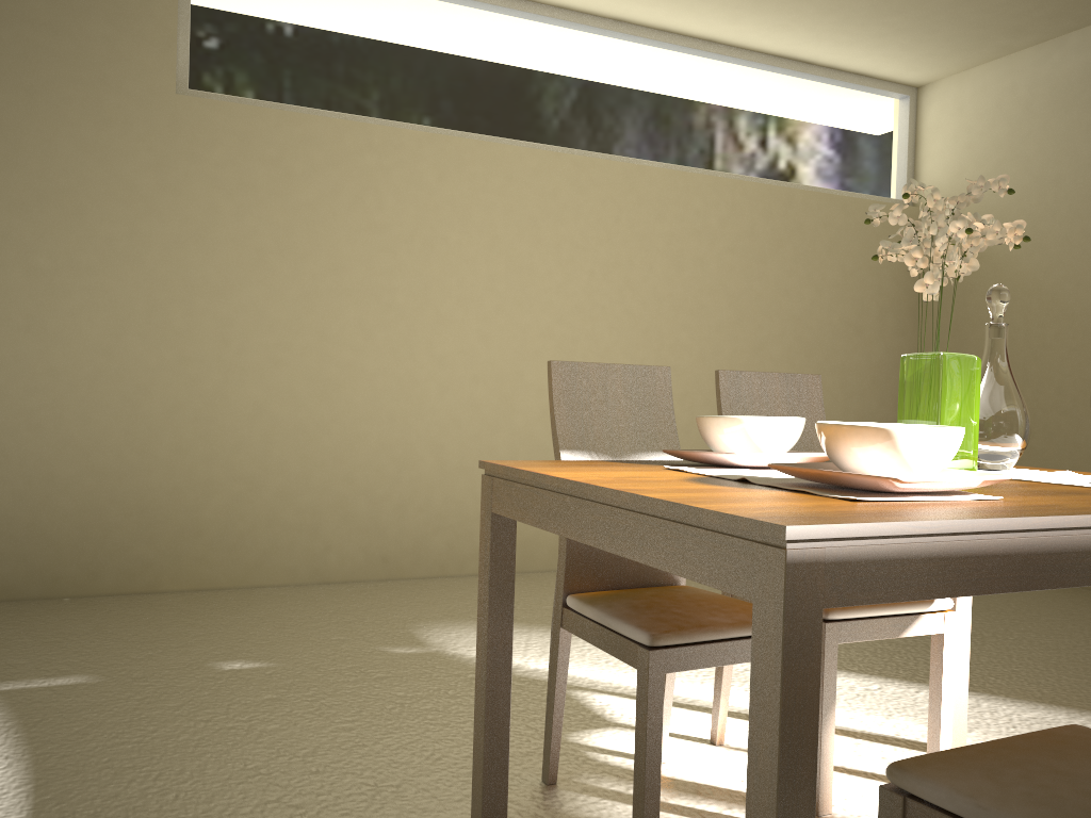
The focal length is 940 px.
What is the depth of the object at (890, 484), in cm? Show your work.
Edge pixels: (769, 465), (985, 481)
Real span ~ 35.8 cm
Span in the image = sqrt((985 - 769)**2 + (481 - 465)**2) = 217 px
Distance = focal length * real span / span in the image = 940 * 35.8 / 217 = 155.1 cm
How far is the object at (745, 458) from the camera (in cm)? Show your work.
Edge pixels: (671, 456), (827, 458)
Real span ~ 33.7 cm
Span in the image = sqrt((827 - 671)**2 + (458 - 456)**2) = 156 px
Distance = focal length * real span / span in the image = 940 * 33.7 / 156 = 203.1 cm
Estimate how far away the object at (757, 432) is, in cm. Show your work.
Edge pixels: (699, 430), (803, 430)
Real span ~ 22.6 cm
Span in the image = 803 - 699 = 104 px
Distance = focal length * real span / span in the image = 940 * 22.6 / 104 = 204.3 cm
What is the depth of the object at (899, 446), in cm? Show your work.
Edge pixels: (817, 436), (963, 440)
Real span ~ 24.1 cm
Span in the image = sqrt((963 - 817)**2 + (440 - 436)**2) = 146 px
Distance = focal length * real span / span in the image = 940 * 24.1 / 146 = 155.2 cm
